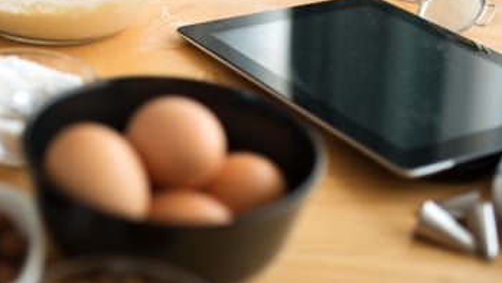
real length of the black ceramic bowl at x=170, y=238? 6 inches
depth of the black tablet 39 inches
